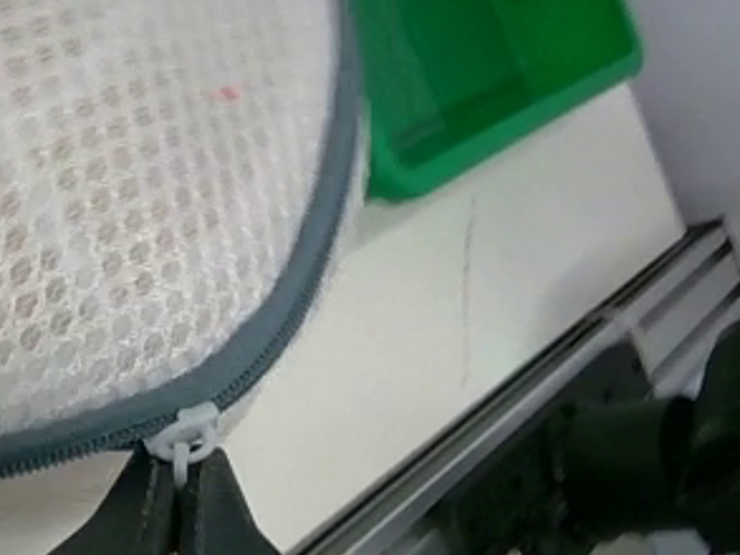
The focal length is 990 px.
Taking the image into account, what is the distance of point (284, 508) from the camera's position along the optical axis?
36.6 centimetres

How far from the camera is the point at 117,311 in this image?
0.121 metres

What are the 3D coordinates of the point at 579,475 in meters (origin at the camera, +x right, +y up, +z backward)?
(0.095, -0.091, -0.465)

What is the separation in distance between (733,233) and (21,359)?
0.674 metres

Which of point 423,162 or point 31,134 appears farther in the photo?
point 423,162

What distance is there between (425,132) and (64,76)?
0.373 m

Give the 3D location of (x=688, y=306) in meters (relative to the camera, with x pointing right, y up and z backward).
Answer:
(0.197, -0.019, -0.653)

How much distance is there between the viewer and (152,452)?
0.408ft

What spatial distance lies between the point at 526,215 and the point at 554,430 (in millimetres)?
121

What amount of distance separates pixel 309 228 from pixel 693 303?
1.820 ft

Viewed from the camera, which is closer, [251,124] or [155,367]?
[155,367]

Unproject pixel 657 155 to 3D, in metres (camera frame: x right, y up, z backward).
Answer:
(0.197, 0.084, -0.729)

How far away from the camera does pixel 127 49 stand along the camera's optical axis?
133mm

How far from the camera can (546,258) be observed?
0.547 metres

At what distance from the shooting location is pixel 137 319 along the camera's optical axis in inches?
4.82

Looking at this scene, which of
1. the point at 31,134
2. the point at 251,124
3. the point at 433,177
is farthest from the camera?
the point at 433,177

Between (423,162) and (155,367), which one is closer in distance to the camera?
(155,367)

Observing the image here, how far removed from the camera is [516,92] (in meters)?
0.555

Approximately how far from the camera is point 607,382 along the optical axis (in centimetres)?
54.0

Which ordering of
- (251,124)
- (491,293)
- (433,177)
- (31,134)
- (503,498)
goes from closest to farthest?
(31,134)
(251,124)
(433,177)
(503,498)
(491,293)

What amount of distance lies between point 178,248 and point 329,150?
0.111 ft

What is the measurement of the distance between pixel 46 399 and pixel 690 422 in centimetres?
38.2

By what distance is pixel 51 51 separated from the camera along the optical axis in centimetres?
12.5
